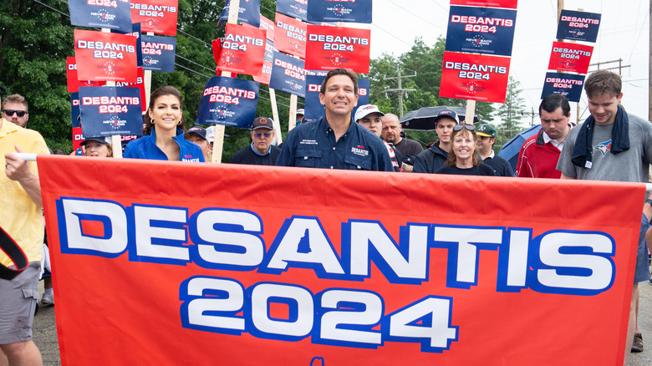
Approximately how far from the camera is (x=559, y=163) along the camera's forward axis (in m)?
3.94

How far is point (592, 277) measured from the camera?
2354 millimetres

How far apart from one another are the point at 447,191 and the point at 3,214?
244cm

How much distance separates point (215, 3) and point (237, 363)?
32.5 meters

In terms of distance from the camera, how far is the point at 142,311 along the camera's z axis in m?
2.64

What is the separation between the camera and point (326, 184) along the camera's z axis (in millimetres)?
2490

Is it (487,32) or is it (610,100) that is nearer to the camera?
(610,100)

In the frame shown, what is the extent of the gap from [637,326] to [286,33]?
20.1ft

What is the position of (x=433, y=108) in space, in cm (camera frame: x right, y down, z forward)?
(504, -351, 2395)

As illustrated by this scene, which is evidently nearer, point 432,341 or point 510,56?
point 432,341

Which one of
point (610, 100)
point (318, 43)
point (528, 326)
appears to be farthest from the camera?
point (318, 43)

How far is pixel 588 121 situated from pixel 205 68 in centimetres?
2740

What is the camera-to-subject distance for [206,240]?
8.38 ft

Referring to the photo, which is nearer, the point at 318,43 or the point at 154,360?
the point at 154,360

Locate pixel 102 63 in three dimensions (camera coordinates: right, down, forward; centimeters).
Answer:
(-229, -122, 522)

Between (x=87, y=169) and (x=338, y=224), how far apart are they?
136 centimetres

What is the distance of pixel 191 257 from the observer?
257 centimetres

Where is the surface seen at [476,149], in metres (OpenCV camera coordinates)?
(1.39, -0.31, 4.70)

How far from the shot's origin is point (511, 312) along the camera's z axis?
2406 mm

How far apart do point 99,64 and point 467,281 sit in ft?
14.5

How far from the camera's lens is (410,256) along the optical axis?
2.43 metres

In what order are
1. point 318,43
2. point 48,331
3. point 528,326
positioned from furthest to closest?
point 318,43, point 48,331, point 528,326

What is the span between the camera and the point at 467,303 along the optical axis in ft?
7.95
